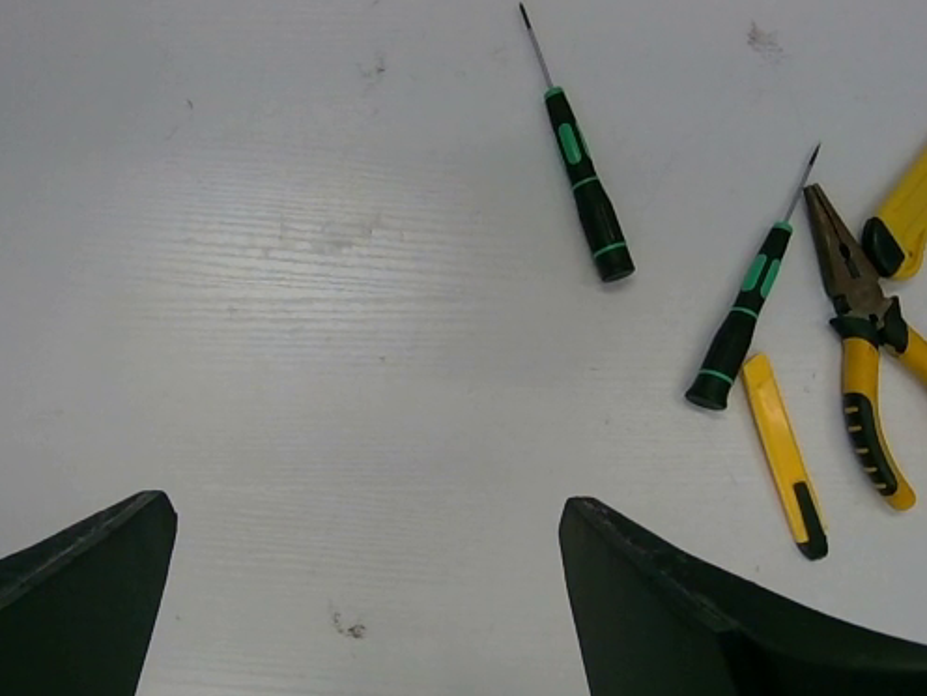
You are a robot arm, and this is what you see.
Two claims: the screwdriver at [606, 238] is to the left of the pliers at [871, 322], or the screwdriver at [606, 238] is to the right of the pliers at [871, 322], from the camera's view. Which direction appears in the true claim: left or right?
Left
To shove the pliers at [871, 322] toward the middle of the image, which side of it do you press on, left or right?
Right
